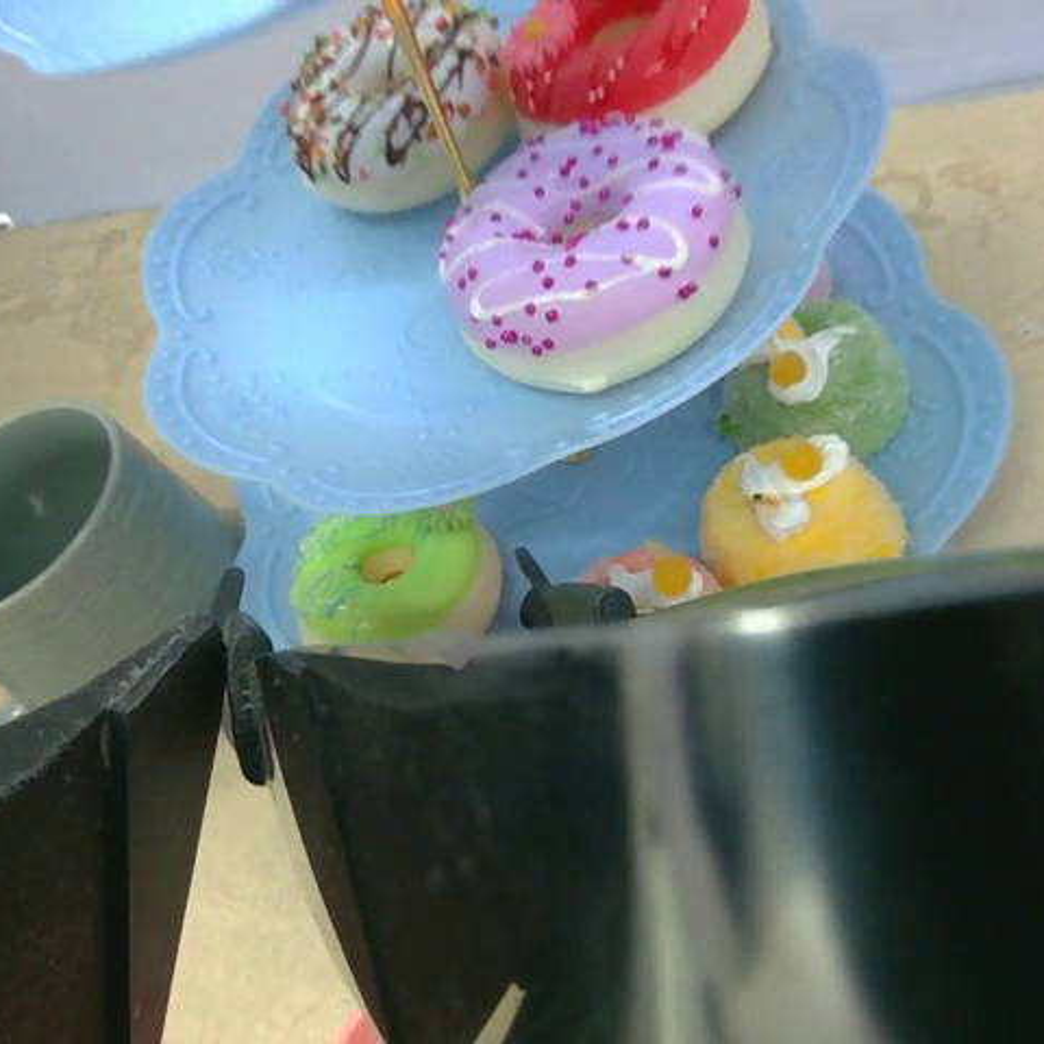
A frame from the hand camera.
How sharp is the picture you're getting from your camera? Rather soft and slightly hazy
For my lab report, what is the width of the pink doughnut near <599, 244>? Answer in a sentence. That'd be about 6.5 centimeters.
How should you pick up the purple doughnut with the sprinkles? Gently grip its sides without squeezing hard
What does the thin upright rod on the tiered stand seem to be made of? It looks like gold-coloured metal.
